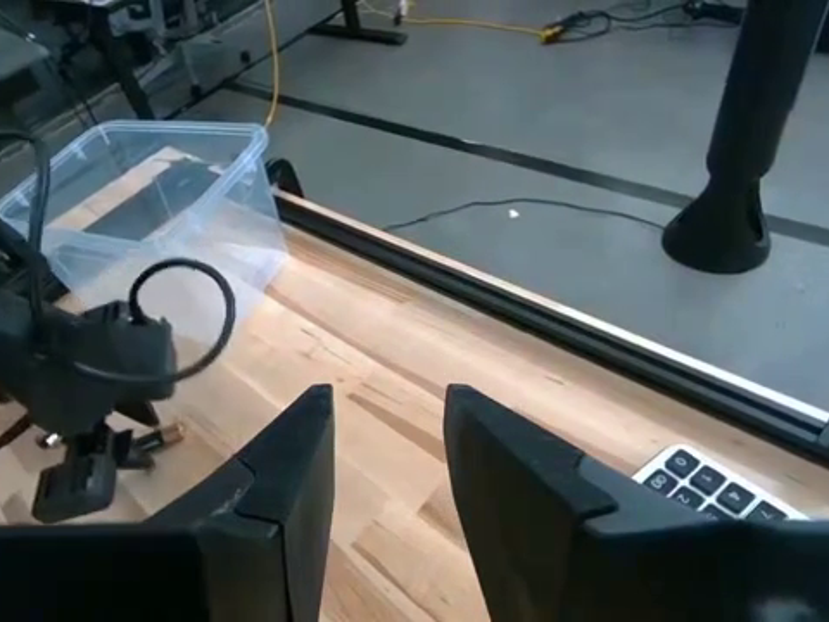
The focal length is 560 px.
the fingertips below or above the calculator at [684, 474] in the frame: above
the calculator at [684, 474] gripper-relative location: 8.2 inches to the right, 6.6 inches down, 8.1 inches forward
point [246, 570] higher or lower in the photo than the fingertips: lower
